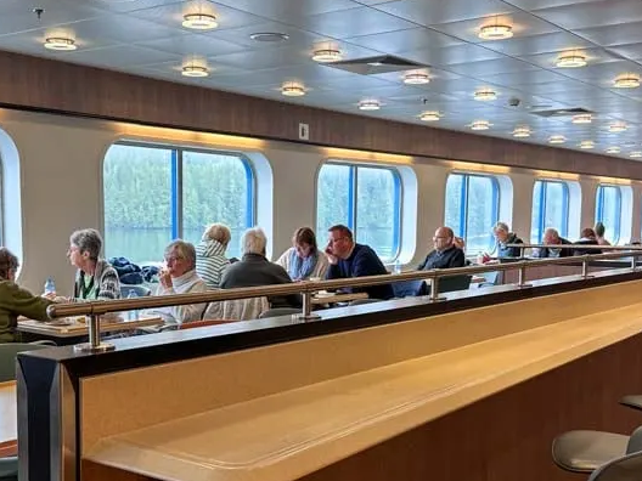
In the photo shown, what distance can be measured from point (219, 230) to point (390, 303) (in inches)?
159

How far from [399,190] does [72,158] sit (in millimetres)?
6660

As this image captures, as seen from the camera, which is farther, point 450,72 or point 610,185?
point 610,185

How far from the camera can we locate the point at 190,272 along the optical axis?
519 centimetres

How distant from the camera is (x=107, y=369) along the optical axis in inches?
68.2

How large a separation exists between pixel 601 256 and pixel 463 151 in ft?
31.3

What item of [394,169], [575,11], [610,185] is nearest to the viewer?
[575,11]

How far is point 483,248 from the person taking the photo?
16121 mm

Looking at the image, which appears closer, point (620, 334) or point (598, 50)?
point (620, 334)

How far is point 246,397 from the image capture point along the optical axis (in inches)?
82.7

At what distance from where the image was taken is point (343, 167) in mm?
12491

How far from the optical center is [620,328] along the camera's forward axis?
3.69 m

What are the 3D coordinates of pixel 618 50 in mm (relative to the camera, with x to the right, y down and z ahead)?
(2411, -1534, 7056)

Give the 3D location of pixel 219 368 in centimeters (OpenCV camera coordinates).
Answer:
(-25, 31, 202)

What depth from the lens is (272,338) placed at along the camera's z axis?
2.19m

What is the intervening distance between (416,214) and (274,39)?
6962mm

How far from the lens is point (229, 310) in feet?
17.4

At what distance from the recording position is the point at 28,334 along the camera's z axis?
541 cm

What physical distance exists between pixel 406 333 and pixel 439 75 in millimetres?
5872

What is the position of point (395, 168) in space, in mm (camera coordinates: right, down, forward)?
(1151, -1104, 13198)

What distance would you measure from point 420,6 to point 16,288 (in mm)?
3118

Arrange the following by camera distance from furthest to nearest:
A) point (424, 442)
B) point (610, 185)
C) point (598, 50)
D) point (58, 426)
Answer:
point (610, 185), point (598, 50), point (424, 442), point (58, 426)

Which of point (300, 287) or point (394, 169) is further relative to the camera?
point (394, 169)
